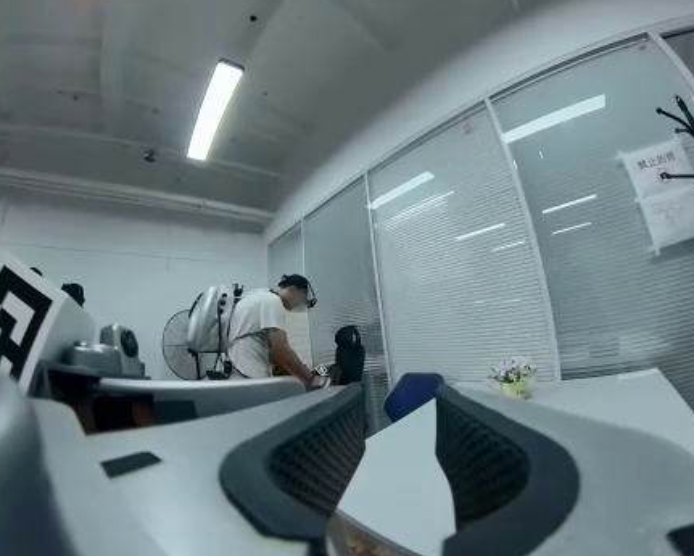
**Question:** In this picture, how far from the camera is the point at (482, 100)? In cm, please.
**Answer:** Roughly 110 centimetres.

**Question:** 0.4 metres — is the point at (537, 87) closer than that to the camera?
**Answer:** Nope.

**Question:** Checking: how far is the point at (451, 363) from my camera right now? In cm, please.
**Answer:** Roughly 127 centimetres.

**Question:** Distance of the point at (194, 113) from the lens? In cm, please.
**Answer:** Roughly 235 centimetres.

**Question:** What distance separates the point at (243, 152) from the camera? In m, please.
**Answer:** Roughly 3.31 metres.

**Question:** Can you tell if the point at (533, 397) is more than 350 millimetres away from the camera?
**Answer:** Yep.

